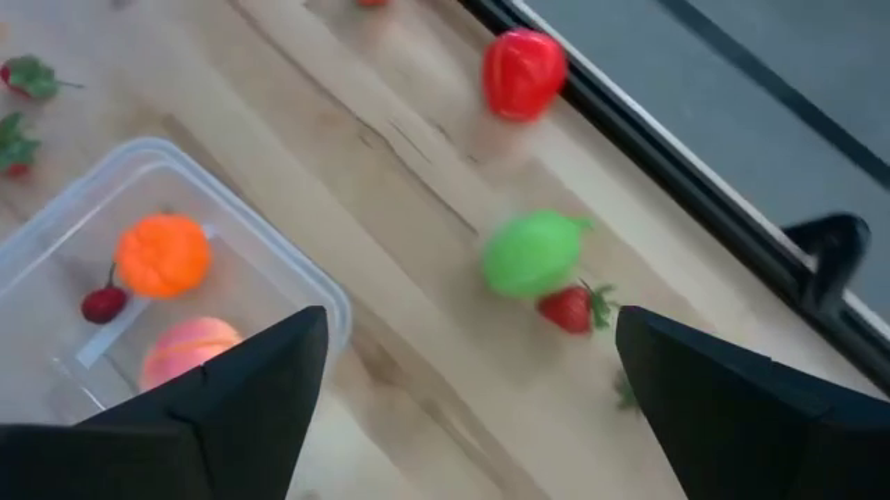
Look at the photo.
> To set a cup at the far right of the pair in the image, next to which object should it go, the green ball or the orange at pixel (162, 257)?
The green ball.
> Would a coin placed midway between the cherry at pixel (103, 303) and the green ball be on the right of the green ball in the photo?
No.
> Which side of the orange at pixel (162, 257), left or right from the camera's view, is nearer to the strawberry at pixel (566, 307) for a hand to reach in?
Right.
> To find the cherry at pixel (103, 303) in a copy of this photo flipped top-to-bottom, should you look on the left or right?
Left.
